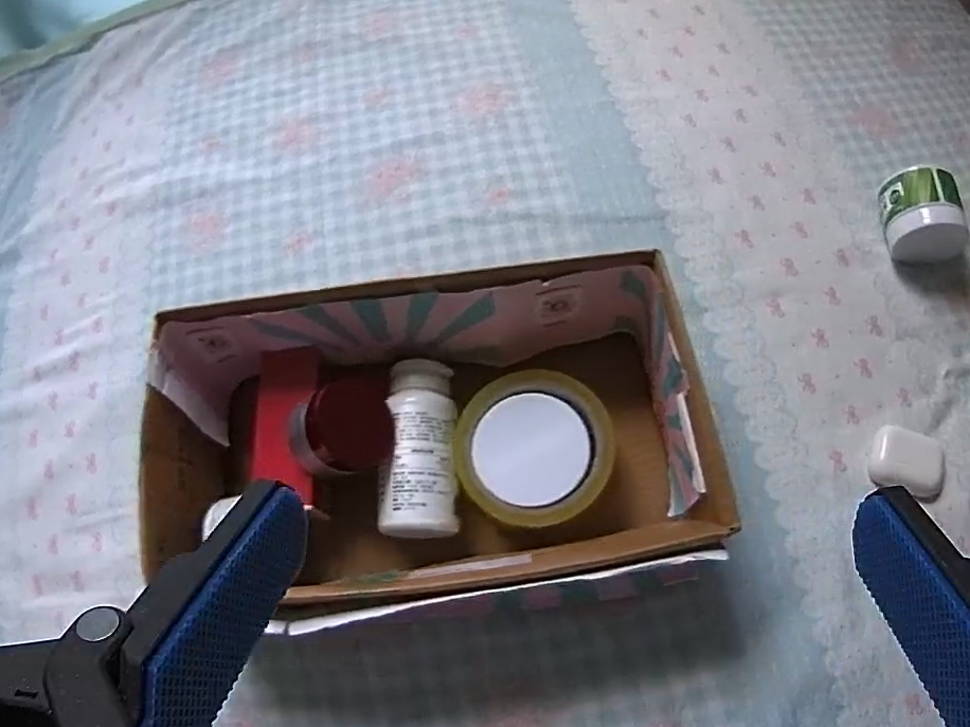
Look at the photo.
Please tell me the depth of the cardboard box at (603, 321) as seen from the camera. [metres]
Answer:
roughly 0.429 metres
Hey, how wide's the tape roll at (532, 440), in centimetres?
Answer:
roughly 9.5 centimetres
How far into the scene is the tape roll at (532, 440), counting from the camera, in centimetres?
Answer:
roughly 37.8 centimetres
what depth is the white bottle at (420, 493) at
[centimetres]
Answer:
roughly 35.5 centimetres
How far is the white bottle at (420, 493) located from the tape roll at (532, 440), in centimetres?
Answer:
roughly 7.3 centimetres
